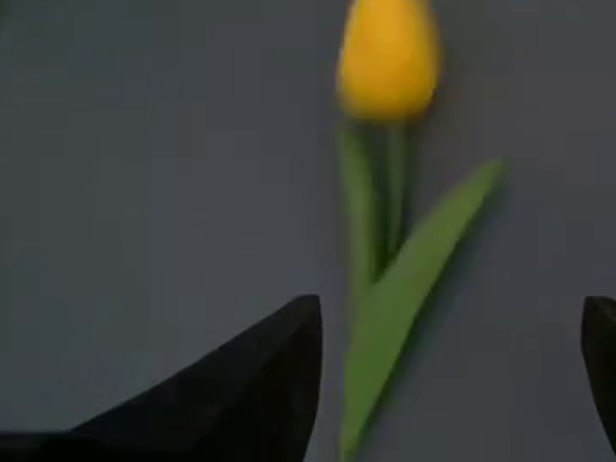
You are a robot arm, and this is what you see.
Q: Is distance camera to the spot at pixel (x=414, y=393) smaller than 44cm?
A: Yes
Q: Estimate the true distance between the spot at pixel (x=590, y=52) and the spot at pixel (x=364, y=409). Use cm.
A: 15
Q: How far does the camera sit from the yellow tulip? Use cm.
A: 18
